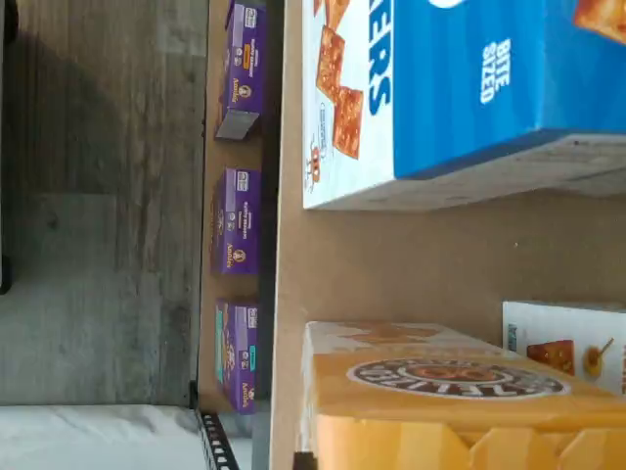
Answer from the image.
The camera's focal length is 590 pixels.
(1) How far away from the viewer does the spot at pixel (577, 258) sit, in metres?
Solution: 0.366 metres
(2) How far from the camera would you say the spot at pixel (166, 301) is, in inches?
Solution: 39.5 inches
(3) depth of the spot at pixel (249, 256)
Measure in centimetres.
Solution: 76.5 centimetres
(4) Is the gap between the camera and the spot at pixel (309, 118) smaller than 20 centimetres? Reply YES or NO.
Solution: NO
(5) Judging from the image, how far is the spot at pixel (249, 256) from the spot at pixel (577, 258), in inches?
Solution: 18.6 inches
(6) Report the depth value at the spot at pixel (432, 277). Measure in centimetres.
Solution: 34.2 centimetres
